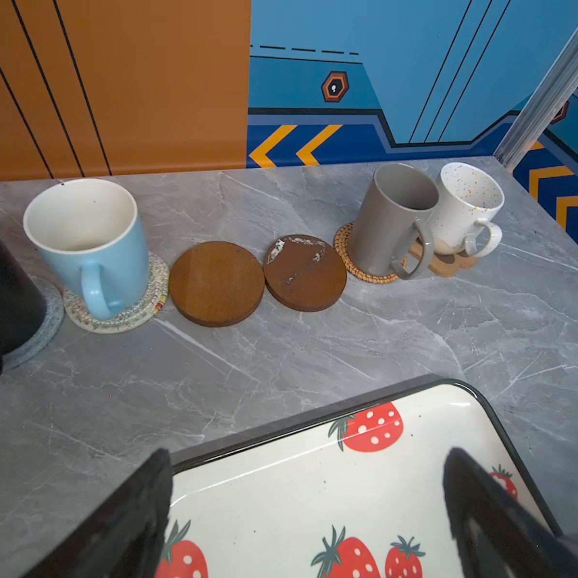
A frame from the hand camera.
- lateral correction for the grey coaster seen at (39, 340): Left.
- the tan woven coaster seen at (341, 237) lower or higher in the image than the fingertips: Higher.
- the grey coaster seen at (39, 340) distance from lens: 31.1 cm.
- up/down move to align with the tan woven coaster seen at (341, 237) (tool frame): 6.7 cm down.
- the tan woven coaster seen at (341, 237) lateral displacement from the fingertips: 5.2 cm right.
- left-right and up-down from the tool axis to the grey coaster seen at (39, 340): 25.5 cm left / 9.8 cm down.
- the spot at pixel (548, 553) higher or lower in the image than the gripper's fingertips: Lower.
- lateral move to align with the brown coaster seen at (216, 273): 10.6 cm left.
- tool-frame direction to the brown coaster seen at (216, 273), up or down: Down.
